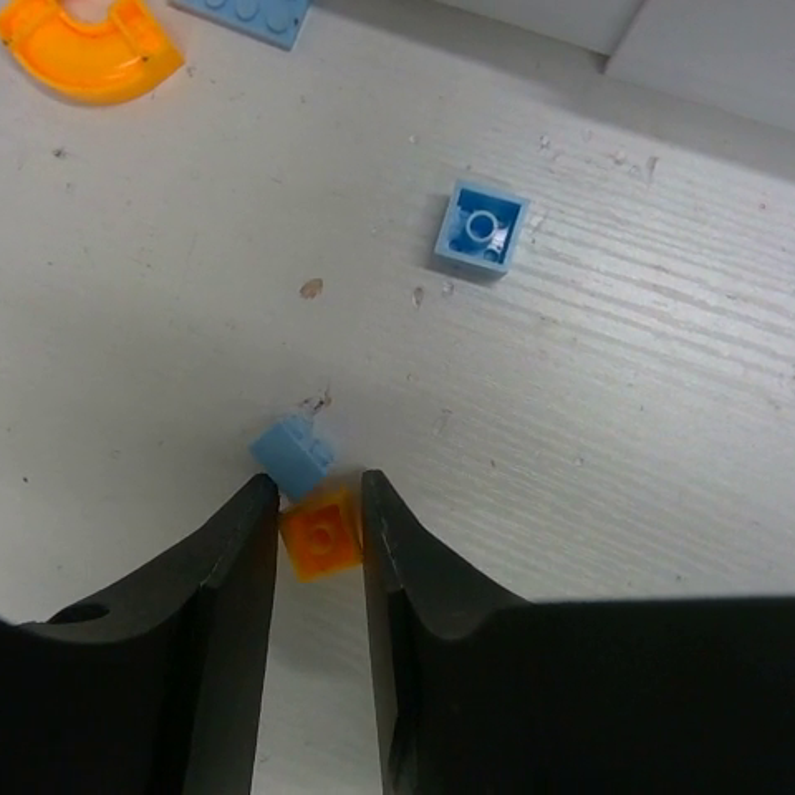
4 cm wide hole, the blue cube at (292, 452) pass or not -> Yes
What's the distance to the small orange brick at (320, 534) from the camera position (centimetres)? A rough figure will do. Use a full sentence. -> Measured from the camera, the small orange brick at (320, 534) is 15 cm away.
